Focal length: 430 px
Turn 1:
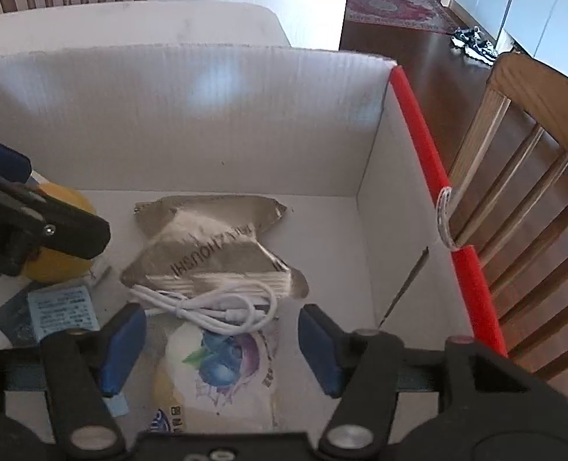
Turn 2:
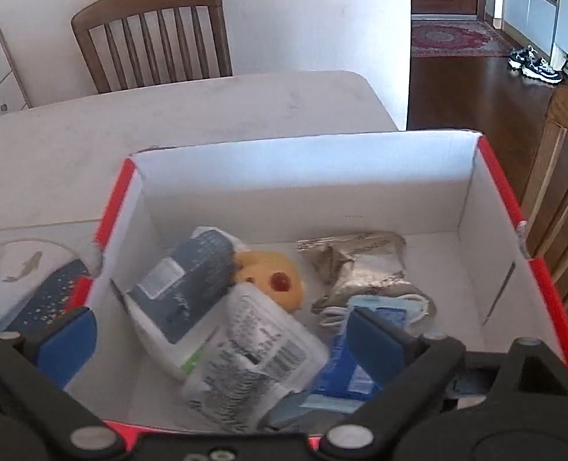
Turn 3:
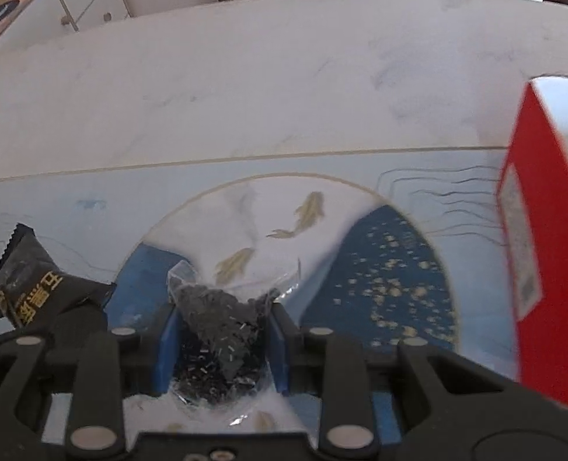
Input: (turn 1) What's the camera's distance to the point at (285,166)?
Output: About 276 mm from the camera.
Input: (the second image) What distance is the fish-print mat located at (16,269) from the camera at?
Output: Roughly 395 mm.
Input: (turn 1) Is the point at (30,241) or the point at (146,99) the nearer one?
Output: The point at (30,241) is closer.
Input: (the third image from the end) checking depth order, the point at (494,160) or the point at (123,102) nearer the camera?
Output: The nearer one is the point at (123,102).
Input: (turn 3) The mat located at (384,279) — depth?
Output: It's 288 mm away.
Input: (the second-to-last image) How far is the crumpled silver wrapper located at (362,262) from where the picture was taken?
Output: Roughly 311 mm from the viewpoint.
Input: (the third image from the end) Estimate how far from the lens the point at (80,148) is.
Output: Depth: 252 mm.
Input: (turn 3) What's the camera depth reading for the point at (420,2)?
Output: 477 mm or so.
